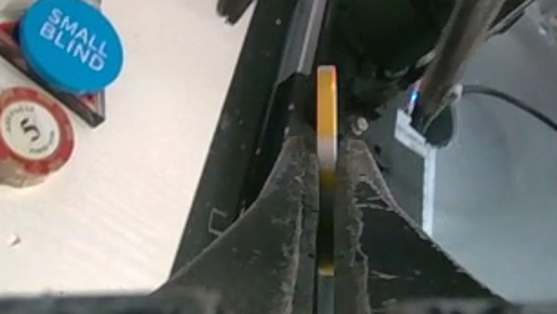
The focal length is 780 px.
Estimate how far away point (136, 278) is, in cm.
34.1
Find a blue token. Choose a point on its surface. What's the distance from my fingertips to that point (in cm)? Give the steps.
Where the fingertips would meet: at (329, 156), depth ~ 14.9 cm
Blue token: at (69, 40), depth ~ 35.6 cm
Ahead = object depth - fingertip depth = 35.6 - 14.9 = 20.7 cm
Right of the fingertips ~ -12.1 cm
Down from the fingertips ~ -2.8 cm
Straight-line distance = sqrt(ahead**2 + right**2 + down**2) = sqrt(20.7**2 + (-12.1)**2 + (-2.8)**2) = 24.1 cm
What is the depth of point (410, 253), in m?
0.089
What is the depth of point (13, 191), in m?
0.318
